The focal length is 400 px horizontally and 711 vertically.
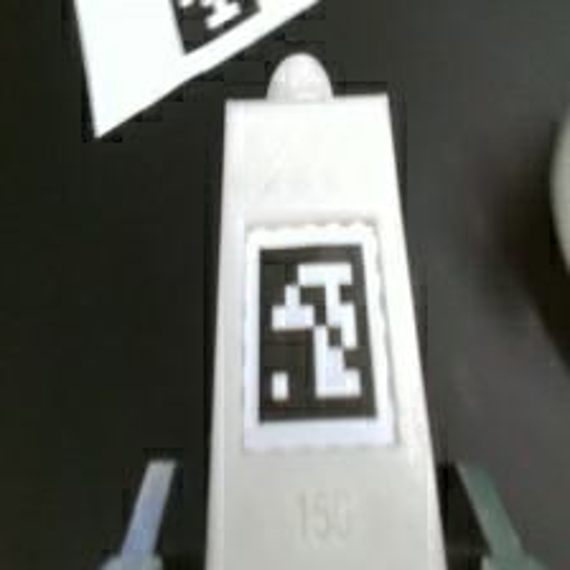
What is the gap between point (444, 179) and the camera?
0.649 feet

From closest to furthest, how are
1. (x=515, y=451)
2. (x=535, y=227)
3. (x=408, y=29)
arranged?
(x=515, y=451), (x=535, y=227), (x=408, y=29)

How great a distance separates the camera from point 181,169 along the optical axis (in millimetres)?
210

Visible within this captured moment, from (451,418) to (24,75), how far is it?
0.26 meters

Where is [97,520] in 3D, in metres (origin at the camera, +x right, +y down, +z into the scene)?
(-0.077, 0.054, 0.162)

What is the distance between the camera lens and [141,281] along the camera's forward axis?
0.629 feet

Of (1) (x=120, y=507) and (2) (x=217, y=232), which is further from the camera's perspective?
(2) (x=217, y=232)

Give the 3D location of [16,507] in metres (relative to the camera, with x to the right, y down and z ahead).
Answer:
(-0.112, 0.053, 0.165)

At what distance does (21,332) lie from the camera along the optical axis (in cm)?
18.8

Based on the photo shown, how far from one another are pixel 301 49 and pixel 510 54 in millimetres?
113

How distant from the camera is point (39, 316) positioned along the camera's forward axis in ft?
0.62

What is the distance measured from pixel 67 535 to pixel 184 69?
0.480 ft

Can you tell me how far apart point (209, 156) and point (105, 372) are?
0.258 ft

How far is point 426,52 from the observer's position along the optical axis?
0.22 metres

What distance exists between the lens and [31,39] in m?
0.25

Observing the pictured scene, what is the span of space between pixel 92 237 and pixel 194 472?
89 mm

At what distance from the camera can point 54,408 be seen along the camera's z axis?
6.94 inches

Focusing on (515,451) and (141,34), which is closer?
(515,451)

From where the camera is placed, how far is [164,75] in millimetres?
231

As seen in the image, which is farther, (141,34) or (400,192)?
(141,34)

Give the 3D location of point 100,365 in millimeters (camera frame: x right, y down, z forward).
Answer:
(-84, 21, 181)

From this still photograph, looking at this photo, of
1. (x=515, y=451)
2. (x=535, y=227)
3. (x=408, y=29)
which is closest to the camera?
(x=515, y=451)
